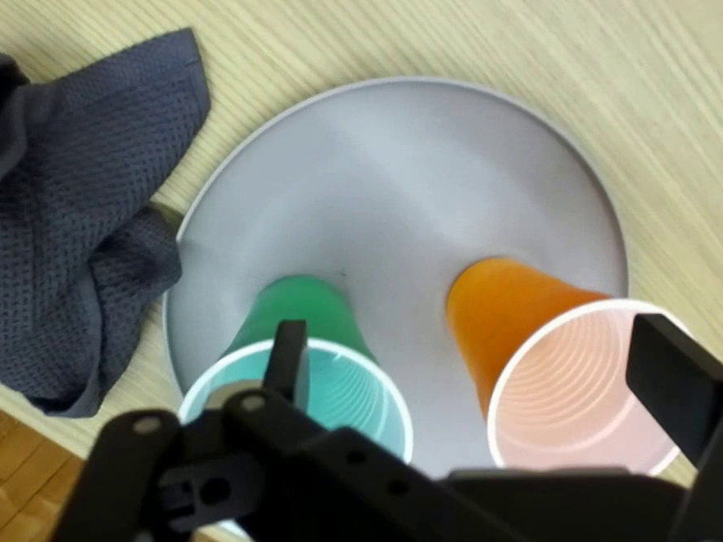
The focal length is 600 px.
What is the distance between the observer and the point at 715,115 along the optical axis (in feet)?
1.090

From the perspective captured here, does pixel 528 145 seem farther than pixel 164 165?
Yes

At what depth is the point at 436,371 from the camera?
0.361m

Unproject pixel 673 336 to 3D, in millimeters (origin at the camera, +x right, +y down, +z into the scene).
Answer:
(73, 15, 140)

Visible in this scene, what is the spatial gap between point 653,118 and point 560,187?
0.061 meters

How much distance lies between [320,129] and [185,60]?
0.072m

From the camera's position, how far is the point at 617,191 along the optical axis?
342 mm

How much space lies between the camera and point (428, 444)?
375mm

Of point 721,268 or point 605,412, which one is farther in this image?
point 721,268

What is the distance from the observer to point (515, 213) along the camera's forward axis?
337 millimetres

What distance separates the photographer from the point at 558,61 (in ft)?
1.027

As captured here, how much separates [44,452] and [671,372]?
1.472 metres

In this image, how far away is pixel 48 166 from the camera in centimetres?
27.6

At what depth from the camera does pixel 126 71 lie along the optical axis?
286mm

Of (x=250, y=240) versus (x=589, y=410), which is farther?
(x=250, y=240)

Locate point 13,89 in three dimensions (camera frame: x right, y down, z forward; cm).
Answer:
(-15.0, -7.8, 25.9)

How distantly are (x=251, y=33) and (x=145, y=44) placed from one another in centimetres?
5.0
